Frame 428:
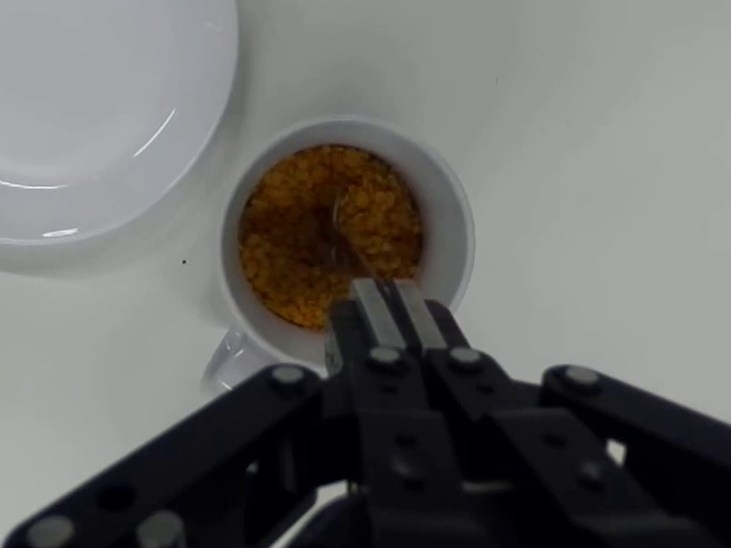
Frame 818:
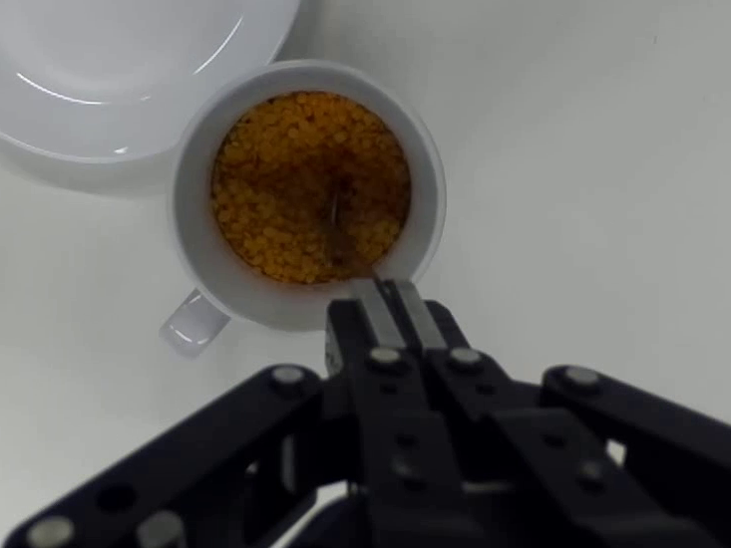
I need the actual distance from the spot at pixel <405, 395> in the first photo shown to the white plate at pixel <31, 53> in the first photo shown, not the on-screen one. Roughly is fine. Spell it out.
twenty-seven centimetres
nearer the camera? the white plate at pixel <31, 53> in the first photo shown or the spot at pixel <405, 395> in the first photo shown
the spot at pixel <405, 395> in the first photo shown
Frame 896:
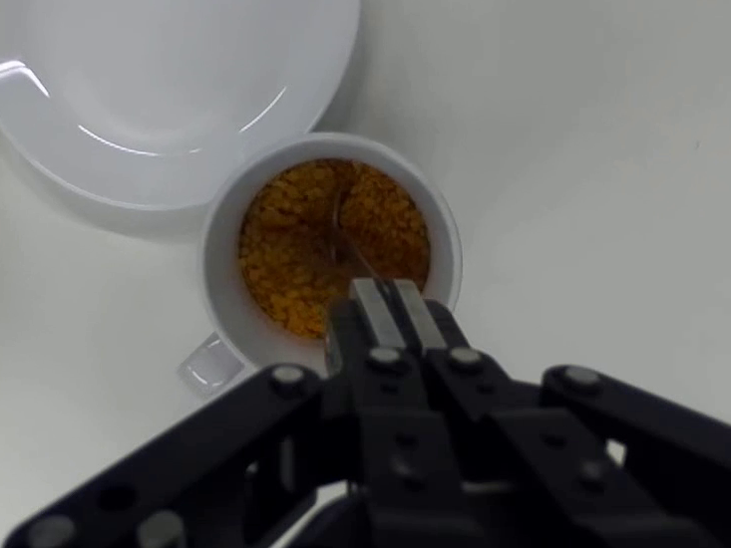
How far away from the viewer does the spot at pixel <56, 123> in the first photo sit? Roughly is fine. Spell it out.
thirty centimetres
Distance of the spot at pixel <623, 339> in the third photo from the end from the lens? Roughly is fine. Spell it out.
thirty-six centimetres
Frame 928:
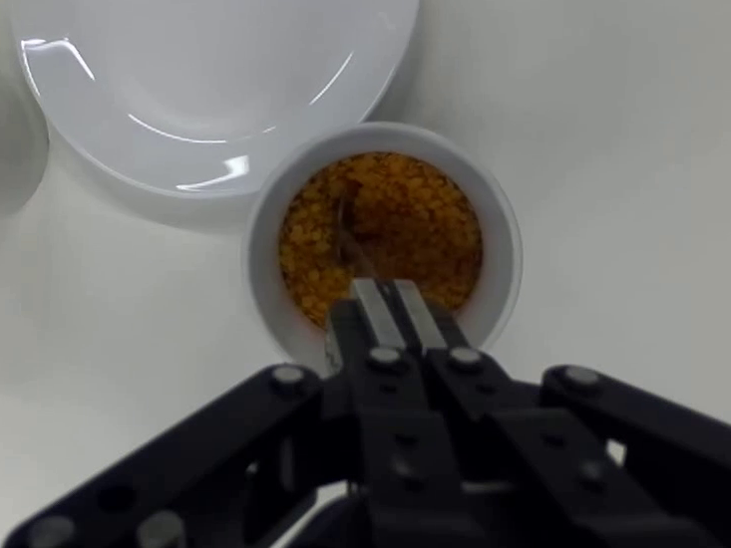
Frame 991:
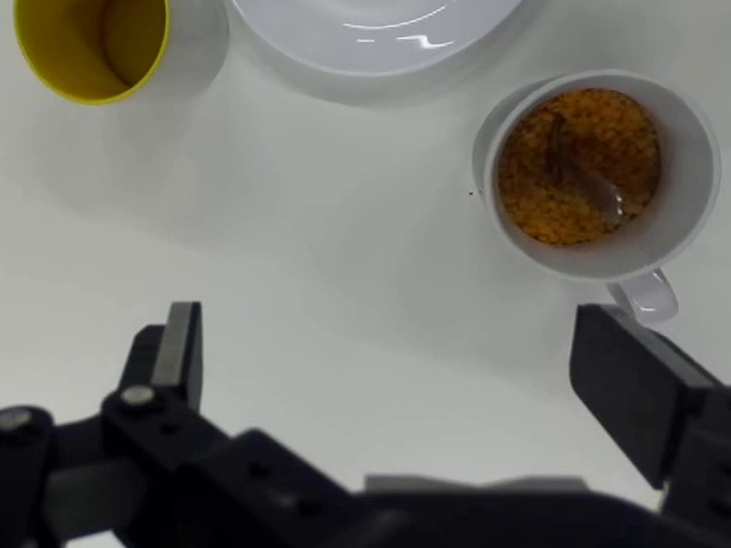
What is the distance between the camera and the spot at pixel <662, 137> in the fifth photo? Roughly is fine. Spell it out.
thirty-five centimetres
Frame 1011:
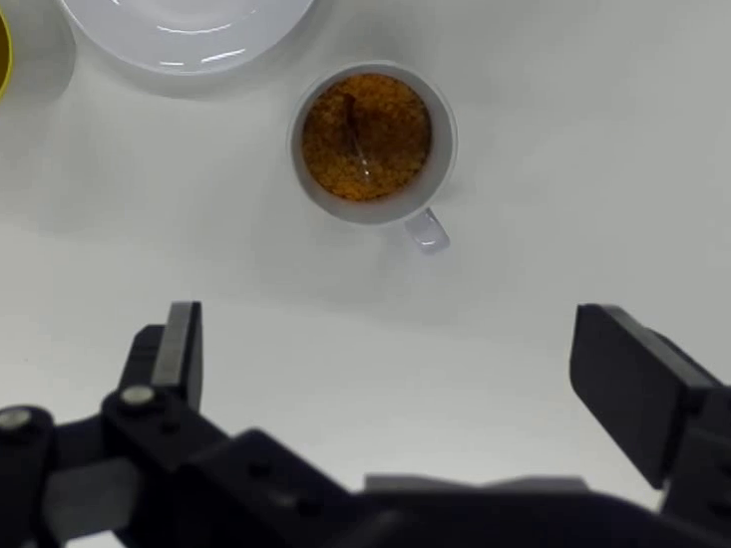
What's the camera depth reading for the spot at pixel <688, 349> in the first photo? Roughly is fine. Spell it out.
thirty-six centimetres
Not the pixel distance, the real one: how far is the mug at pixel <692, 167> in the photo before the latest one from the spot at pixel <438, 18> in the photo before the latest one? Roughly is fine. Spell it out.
fifteen centimetres
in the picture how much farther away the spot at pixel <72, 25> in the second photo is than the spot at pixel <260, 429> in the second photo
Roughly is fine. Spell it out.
eighteen centimetres
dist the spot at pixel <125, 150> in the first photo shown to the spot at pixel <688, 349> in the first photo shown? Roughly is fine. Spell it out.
twenty-nine centimetres
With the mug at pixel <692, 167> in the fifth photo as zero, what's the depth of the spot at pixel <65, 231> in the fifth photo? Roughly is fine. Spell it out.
ten centimetres
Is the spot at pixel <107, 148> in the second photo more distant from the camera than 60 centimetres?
nope
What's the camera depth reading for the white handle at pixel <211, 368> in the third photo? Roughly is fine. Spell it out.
thirty-three centimetres
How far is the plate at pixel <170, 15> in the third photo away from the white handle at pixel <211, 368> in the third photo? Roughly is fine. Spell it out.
seventeen centimetres
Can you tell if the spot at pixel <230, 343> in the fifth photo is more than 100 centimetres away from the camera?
nope
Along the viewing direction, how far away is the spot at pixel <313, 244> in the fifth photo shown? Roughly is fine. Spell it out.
forty-one centimetres
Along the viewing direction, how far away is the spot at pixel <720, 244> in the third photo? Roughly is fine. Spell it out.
thirty-two centimetres
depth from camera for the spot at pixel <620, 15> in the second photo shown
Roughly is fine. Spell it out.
thirty centimetres
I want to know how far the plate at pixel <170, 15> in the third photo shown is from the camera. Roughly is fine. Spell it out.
thirty-one centimetres
